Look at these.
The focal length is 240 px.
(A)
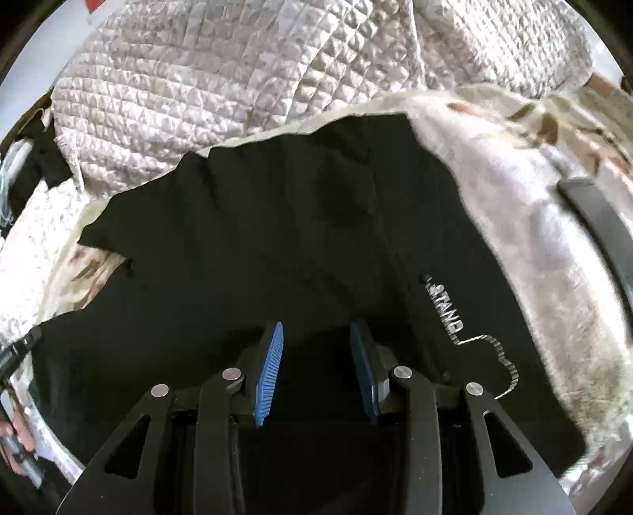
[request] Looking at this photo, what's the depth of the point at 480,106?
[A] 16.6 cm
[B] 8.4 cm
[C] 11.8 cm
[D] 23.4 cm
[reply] D
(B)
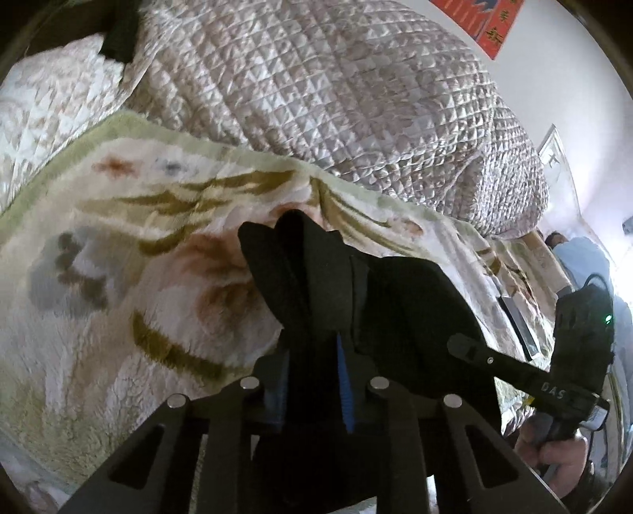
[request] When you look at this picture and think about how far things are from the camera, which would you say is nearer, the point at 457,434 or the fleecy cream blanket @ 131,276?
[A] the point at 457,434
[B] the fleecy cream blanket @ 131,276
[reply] A
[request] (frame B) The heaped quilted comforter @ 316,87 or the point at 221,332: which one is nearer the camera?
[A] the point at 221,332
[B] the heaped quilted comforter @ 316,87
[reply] A
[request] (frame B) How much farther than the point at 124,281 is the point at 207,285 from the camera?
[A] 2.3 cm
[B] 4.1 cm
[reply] B
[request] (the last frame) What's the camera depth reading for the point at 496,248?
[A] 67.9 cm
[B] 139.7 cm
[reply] A
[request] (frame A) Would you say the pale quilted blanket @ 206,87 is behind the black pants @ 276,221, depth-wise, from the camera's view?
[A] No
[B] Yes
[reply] B
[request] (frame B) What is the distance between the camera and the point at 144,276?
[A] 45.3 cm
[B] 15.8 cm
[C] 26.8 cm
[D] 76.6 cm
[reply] B
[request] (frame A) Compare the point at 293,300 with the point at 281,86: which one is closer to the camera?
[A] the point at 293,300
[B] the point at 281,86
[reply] A
